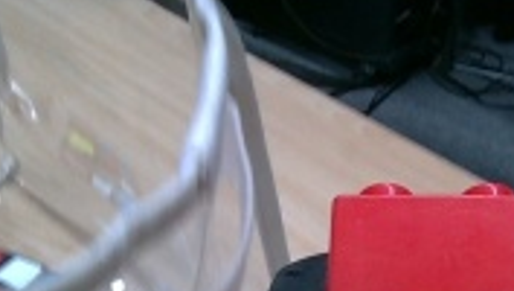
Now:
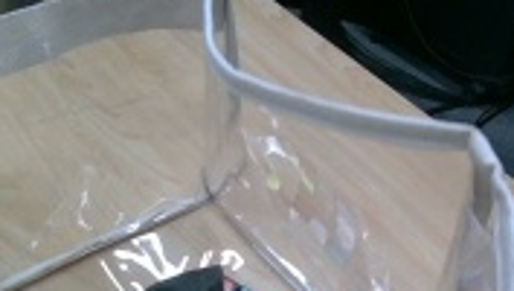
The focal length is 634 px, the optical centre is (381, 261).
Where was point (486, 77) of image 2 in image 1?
[373, 56]
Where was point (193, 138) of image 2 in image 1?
out of view
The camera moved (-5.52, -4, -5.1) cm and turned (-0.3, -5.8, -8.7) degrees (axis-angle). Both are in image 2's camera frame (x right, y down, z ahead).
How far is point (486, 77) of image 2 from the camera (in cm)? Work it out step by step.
In image 1: (373, 56)
Lens distortion: small
With the camera's turn undone = (373, 56) rotated by (0.3, 5.8, 8.7) degrees = (469, 57)
Disparity in y = 57 - 77 = -20 px
Pixels from centre = 57 - 261 = -204 px
Depth = (focal length * move down - pixels from centre * move ahead) / disparity = (634 * (-4) - (-204) * (-5.1)) / (-20) = (-2536 - 1040.4) / (-20) = -3576.4 / (-20) = 178.8 cm
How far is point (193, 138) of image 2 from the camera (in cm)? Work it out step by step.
In image 1: out of view, so can't triangulate
Depth: about 50.9 cm
